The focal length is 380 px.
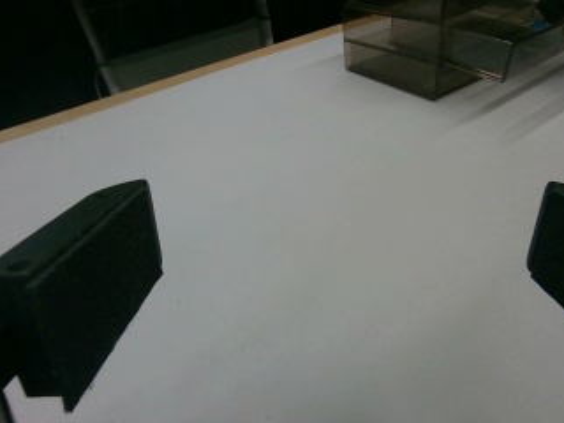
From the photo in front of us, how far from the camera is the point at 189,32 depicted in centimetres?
131.2

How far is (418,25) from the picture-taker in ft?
1.09

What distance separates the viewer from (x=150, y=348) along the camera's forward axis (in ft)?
0.63

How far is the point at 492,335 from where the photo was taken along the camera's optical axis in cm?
16.6

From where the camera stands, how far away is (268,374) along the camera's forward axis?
171 millimetres

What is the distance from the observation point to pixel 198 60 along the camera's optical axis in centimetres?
134.0

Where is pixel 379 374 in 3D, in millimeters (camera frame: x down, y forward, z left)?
(71, 162, -43)

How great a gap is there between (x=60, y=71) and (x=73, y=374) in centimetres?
132.6

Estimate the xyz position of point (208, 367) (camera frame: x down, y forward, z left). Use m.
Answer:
(0.072, 0.180, 0.033)

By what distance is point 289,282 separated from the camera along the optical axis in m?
0.21

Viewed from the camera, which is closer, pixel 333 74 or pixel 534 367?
pixel 534 367

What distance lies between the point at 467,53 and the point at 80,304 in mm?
350

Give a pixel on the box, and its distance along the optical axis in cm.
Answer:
(434, 44), 32.8 cm

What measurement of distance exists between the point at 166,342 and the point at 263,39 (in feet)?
4.53

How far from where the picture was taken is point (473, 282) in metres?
0.19

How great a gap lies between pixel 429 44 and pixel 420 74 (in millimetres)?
30

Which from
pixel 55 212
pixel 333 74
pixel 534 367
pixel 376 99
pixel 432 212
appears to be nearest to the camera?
pixel 534 367

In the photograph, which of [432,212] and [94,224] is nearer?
[94,224]
